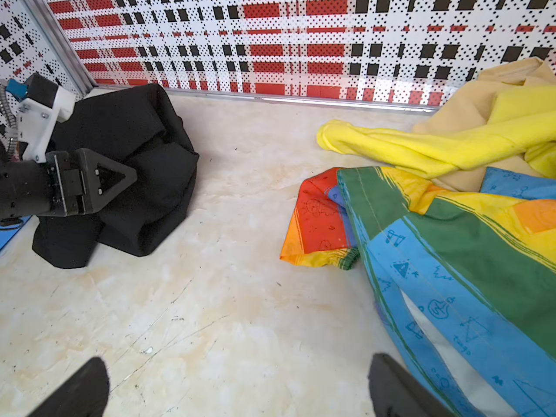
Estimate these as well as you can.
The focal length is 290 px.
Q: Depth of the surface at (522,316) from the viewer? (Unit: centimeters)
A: 24.6 cm.
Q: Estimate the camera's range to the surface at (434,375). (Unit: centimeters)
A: The depth is 26.4 cm.
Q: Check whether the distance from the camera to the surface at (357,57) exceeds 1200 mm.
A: no
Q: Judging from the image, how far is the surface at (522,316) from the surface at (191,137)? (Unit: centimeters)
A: Looks like 50.6 cm.
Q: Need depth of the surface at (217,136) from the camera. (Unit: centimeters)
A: Estimated at 54.0 cm.
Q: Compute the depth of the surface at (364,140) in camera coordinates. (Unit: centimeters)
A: Close to 42.0 cm.
